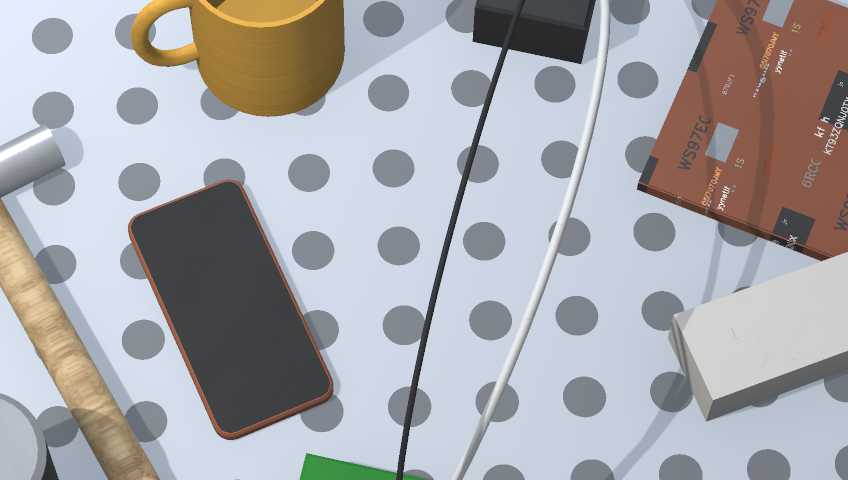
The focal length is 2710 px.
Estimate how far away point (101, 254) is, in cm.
156.5
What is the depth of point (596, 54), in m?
1.622
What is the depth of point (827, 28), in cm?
161.9
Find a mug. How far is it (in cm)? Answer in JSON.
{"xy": [255, 51], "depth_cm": 152.6}
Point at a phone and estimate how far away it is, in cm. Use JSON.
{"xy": [230, 309], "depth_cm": 154.3}
